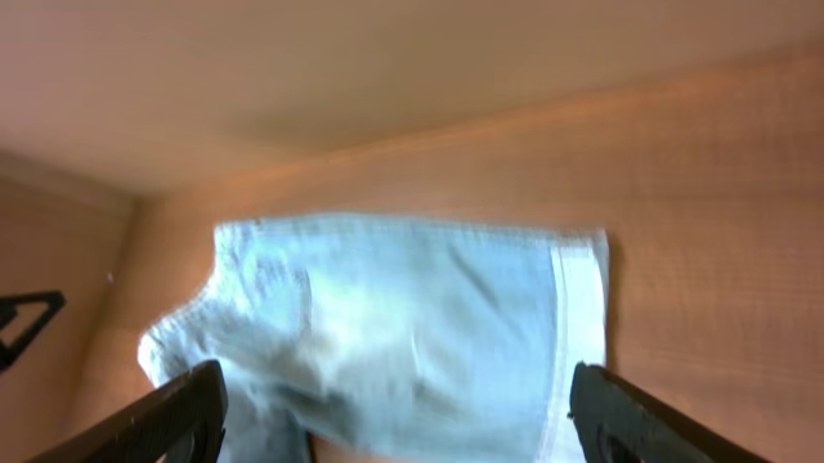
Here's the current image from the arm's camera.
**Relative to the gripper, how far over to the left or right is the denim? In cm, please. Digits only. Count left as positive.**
+1.0

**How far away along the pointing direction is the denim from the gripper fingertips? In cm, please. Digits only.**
25.3

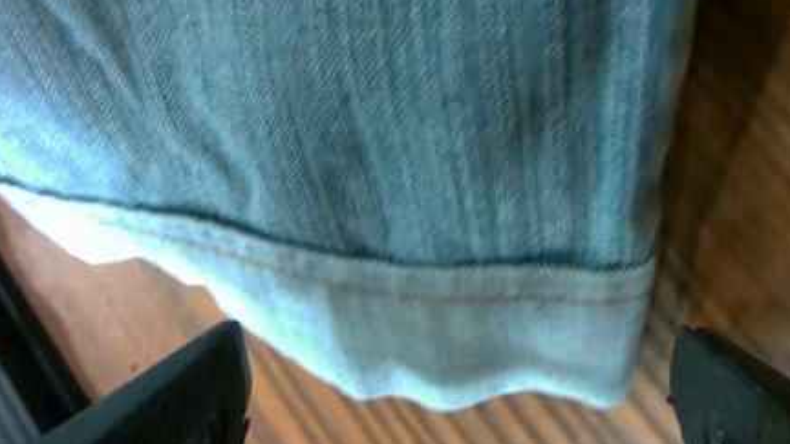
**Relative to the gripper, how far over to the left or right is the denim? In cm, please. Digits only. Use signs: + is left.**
+2.5

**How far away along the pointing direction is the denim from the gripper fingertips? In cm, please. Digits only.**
1.1

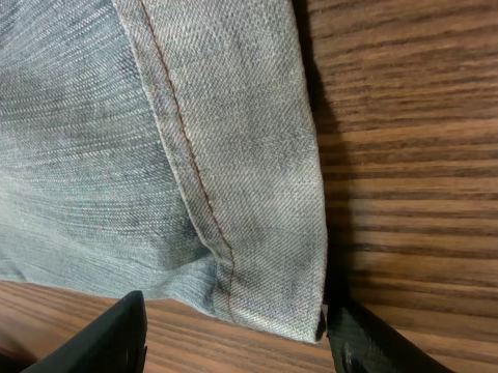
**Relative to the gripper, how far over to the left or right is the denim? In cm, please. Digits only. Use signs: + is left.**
+3.8

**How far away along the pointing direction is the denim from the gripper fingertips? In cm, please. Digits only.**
2.1

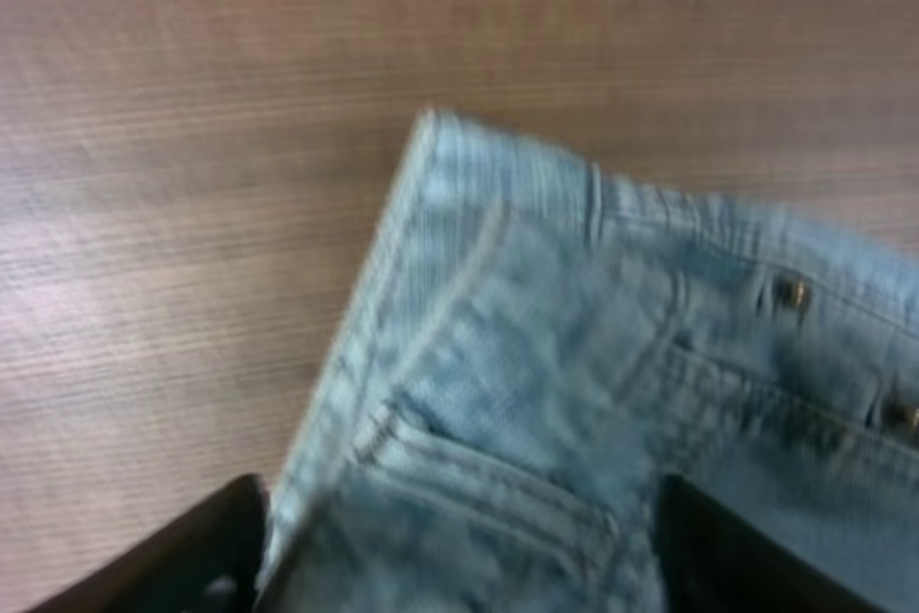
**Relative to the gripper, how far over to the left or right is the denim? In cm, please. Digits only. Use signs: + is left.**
-2.7

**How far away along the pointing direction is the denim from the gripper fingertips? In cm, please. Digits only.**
3.6

